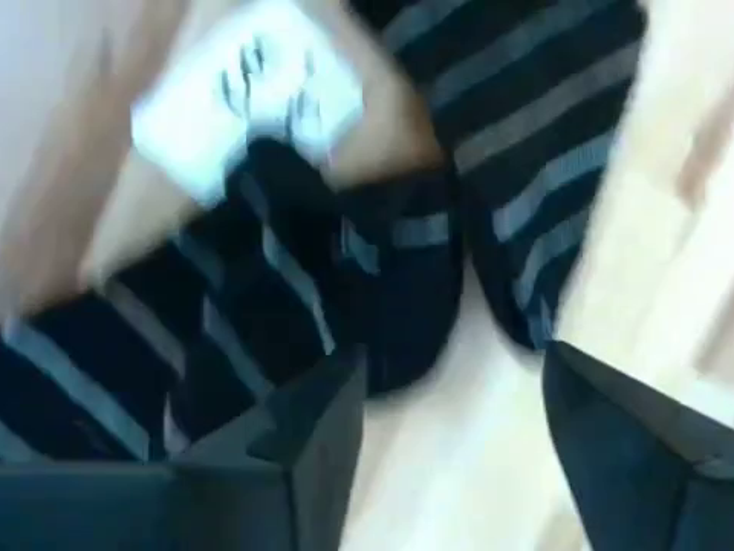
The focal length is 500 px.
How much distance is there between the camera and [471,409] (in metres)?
0.167

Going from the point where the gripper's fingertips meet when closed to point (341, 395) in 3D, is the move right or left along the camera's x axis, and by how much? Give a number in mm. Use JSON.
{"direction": "left", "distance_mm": 25}

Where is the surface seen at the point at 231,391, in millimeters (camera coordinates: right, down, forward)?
(-36, 31, 136)

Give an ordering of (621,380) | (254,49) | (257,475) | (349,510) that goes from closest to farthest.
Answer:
(257,475)
(621,380)
(254,49)
(349,510)

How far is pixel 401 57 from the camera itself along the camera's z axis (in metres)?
0.133

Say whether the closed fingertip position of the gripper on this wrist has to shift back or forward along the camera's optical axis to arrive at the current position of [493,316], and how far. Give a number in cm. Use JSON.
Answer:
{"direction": "forward", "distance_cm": 4.0}

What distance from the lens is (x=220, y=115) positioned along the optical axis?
0.410 ft

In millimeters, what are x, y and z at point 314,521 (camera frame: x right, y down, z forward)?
(-7, 34, 68)

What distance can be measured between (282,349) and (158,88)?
7.1cm

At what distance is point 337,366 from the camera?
9.1cm

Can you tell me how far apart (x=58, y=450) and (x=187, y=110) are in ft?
0.290

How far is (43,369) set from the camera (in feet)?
0.412

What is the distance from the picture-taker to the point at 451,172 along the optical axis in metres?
0.140

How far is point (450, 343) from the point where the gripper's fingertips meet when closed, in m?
0.051

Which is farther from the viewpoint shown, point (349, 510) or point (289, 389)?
point (349, 510)

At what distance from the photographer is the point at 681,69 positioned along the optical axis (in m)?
0.160

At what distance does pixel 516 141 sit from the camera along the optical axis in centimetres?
13.9

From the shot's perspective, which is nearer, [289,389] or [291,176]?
[289,389]

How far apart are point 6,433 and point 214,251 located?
0.064 metres

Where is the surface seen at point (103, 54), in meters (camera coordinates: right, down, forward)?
(-0.058, -0.049, 0.115)

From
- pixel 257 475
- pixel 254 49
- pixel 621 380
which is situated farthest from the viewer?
pixel 254 49

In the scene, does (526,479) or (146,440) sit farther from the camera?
(526,479)

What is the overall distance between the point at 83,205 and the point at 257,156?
0.136 ft

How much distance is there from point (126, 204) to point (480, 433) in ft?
0.428

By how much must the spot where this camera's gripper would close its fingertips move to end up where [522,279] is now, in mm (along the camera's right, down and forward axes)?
(25, -19, 33)

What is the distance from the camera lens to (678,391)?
0.643 feet

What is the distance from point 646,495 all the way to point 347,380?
1.89 inches
